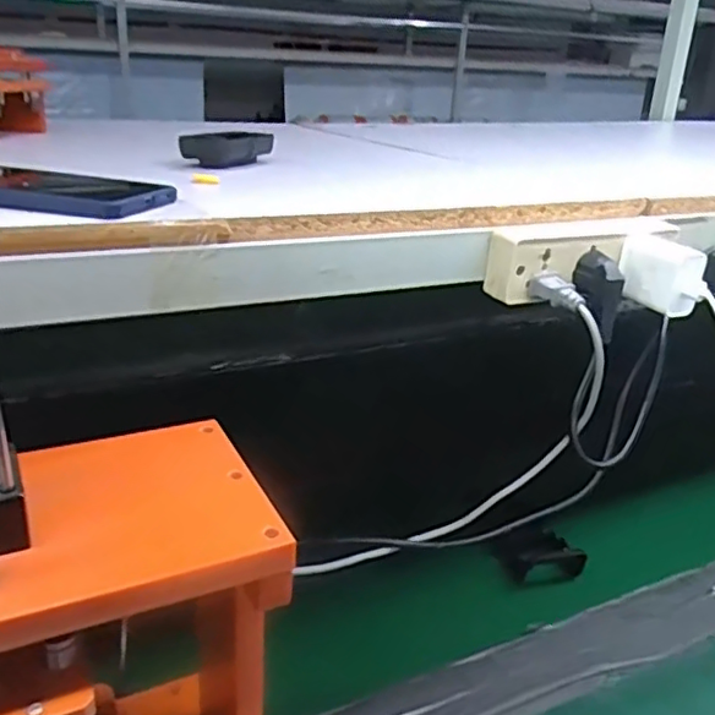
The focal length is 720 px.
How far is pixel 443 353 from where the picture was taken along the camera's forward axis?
1.50 m

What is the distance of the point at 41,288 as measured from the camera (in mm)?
370

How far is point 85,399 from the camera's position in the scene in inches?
44.49

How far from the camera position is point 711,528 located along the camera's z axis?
952 millimetres

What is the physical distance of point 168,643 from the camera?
0.61m

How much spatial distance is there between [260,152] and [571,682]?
23.41 inches

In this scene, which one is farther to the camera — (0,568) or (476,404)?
(476,404)

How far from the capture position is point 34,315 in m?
0.38

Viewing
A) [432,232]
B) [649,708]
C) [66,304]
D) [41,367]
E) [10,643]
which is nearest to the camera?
[10,643]

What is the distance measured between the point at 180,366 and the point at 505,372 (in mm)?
704

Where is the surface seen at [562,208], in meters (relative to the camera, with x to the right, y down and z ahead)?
(0.164, -0.119, 0.576)

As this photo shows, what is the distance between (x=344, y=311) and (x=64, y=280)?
991 millimetres

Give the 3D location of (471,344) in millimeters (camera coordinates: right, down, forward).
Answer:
(241, -27, 1518)

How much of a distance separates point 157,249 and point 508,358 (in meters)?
1.21

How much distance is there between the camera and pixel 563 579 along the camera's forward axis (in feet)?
2.68

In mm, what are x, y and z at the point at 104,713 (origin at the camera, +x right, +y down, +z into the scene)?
(-157, 221, 448)

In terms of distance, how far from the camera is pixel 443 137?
1.23 m

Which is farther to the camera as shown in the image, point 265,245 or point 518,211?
point 518,211

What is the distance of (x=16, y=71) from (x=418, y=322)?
839mm

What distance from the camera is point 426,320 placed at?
1.47m

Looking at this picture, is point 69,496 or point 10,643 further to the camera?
point 69,496

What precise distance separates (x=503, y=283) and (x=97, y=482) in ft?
1.04

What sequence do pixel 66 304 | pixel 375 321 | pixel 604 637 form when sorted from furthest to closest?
pixel 375 321
pixel 604 637
pixel 66 304
